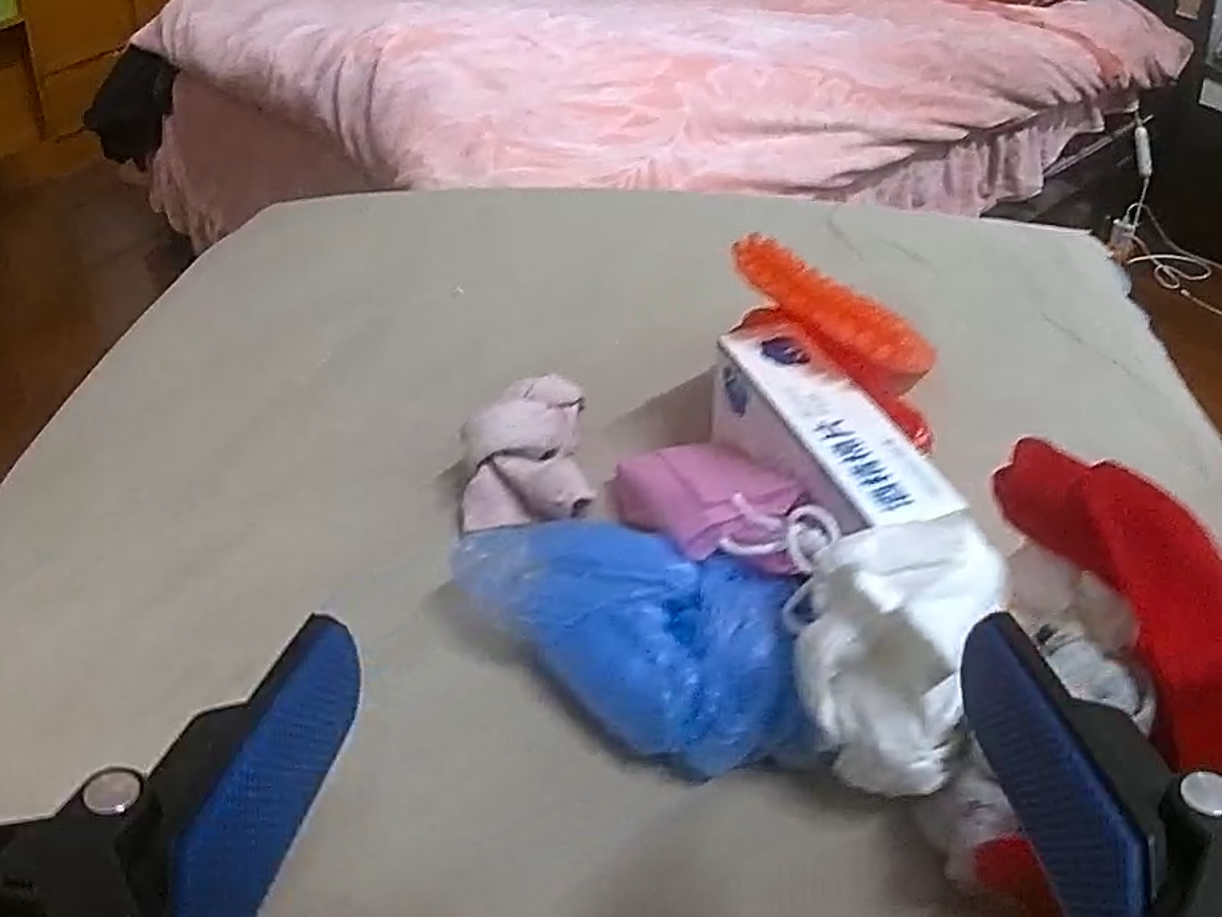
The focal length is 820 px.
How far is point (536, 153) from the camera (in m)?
0.616
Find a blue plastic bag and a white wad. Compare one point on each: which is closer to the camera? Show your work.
Blue plastic bag: pixel (644, 631), depth: about 20.5 cm
White wad: pixel (897, 617), depth: about 16.3 cm
Depths: 16.3 < 20.5
Closer: white wad
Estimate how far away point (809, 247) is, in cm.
45.4
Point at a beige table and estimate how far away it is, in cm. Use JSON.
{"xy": [337, 391], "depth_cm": 34.6}
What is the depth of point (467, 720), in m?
0.217
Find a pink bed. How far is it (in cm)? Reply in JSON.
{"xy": [657, 71], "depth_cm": 73.2}
